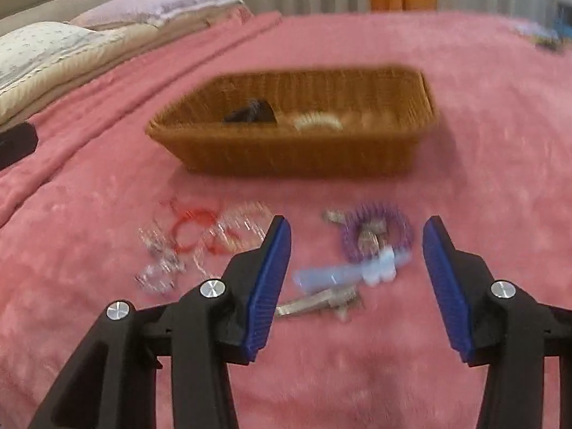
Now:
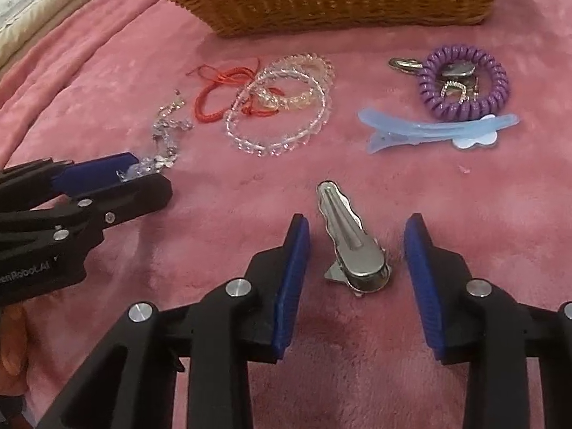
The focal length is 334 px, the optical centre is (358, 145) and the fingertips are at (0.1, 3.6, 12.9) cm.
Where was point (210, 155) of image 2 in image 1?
[183, 281]
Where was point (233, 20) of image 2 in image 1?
[200, 160]
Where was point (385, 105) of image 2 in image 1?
[314, 252]
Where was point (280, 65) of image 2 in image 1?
[236, 212]
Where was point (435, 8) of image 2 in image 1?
[363, 165]
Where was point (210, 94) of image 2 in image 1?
[181, 227]
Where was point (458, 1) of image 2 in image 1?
[382, 161]
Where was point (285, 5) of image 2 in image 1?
[242, 156]
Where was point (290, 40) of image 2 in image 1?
[245, 184]
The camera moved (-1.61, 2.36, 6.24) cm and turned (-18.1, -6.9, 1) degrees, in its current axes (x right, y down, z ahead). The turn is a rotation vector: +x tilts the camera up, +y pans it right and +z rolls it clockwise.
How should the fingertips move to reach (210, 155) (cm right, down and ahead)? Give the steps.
Same point in image 1: (183, 281)
Lens distortion: too large to triangulate
Depth by eye ~ 16.8 cm
Right of the camera ~ -8.0 cm
Down from the camera ~ 0.5 cm
Offset = (right, down, depth) - fingertips = (-8.0, 0.5, 16.8) - (0.1, 3.6, 12.9) = (-8.1, -3.1, 3.9) cm
Between the fingers? no
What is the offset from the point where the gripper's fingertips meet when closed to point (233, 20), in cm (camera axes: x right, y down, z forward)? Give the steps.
Same point in image 1: (200, 160)
Lens distortion: too large to triangulate
Depth by eye ~ 25.0 cm
Right of the camera ~ -10.4 cm
Down from the camera ~ -10.5 cm
Offset = (right, down, depth) - fingertips = (-10.4, -10.5, 25.0) - (0.1, 3.6, 12.9) = (-10.5, -14.1, 12.1) cm
Between the fingers? no
